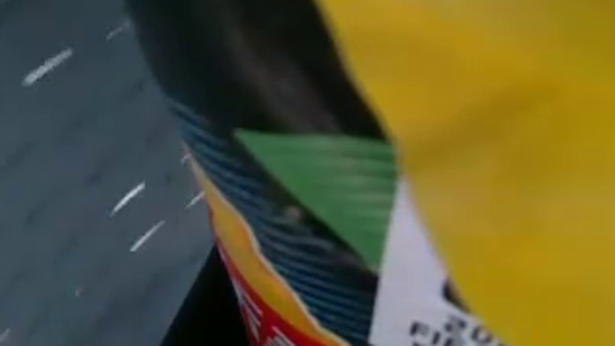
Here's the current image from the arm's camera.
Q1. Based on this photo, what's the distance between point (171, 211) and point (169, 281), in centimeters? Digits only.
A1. 4.2

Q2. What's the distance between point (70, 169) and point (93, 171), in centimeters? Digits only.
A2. 0.9

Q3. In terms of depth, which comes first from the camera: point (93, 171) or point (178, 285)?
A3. point (93, 171)

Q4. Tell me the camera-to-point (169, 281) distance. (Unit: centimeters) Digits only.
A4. 29.0

